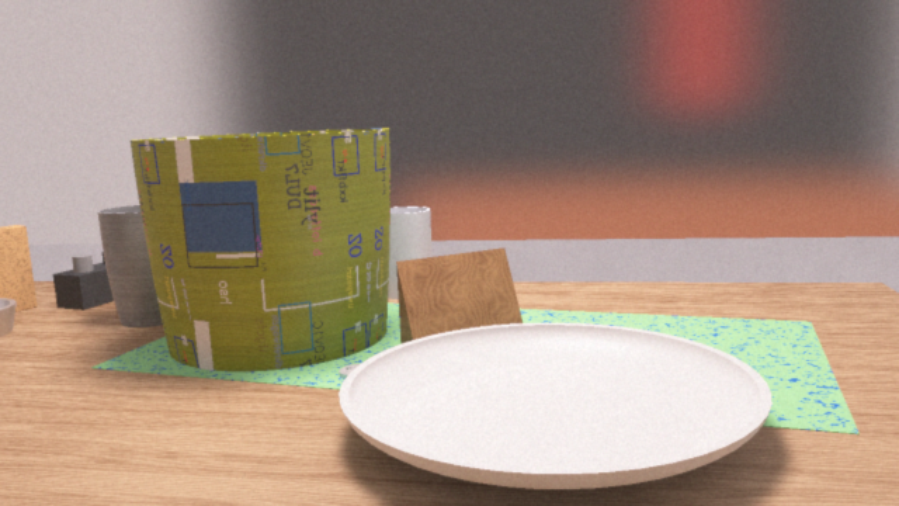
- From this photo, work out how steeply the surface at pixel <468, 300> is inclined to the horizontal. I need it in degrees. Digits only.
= 65
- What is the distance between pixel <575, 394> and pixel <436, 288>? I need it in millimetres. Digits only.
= 148
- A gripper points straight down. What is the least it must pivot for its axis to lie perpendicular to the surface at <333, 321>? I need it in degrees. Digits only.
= 85
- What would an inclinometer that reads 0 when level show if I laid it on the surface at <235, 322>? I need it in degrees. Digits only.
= 85
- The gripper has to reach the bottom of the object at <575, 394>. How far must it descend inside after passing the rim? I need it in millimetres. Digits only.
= 18
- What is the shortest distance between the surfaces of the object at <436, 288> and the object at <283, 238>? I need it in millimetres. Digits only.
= 19
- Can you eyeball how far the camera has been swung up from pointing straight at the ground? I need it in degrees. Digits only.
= 80
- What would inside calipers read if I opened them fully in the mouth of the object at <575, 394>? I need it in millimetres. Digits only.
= 210
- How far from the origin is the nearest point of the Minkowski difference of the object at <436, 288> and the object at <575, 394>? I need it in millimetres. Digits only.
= 33
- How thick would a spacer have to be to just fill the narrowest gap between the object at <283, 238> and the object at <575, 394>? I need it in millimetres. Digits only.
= 68
